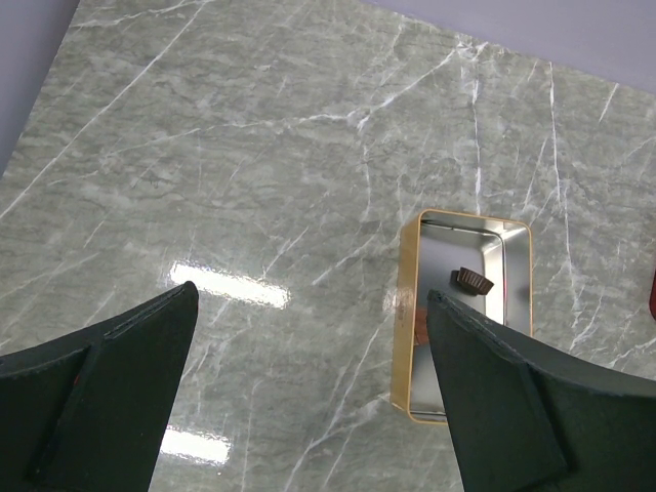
line length the gold tin located at (402, 338) to the point at (383, 187) (cm): 15.8
line length the point at (476, 85) to the point at (138, 462) (cm): 49.4
line length the point at (342, 318) to the point at (158, 163) (cm): 23.9
